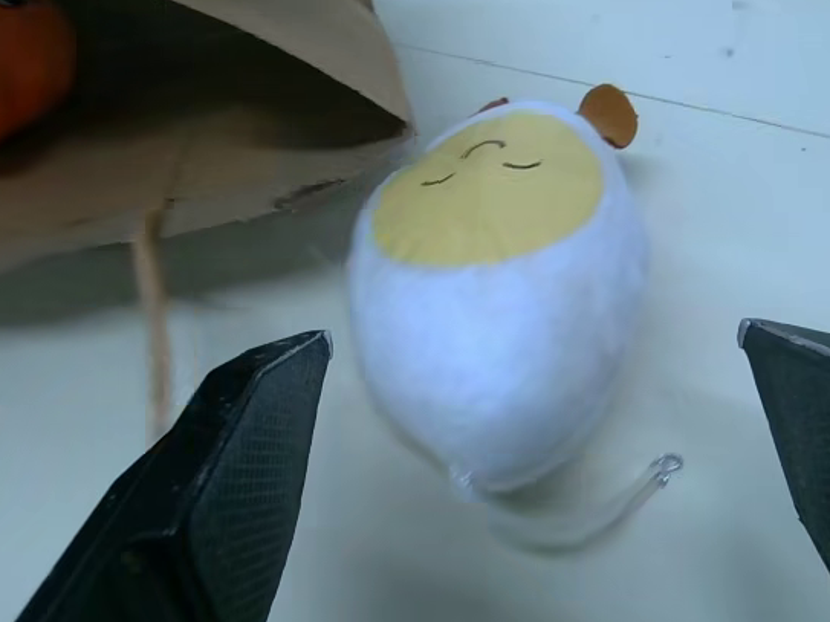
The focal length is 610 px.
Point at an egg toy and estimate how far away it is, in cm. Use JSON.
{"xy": [497, 292], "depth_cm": 11.3}
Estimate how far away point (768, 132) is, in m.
0.23
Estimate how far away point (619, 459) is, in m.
0.14
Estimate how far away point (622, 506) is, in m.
0.13
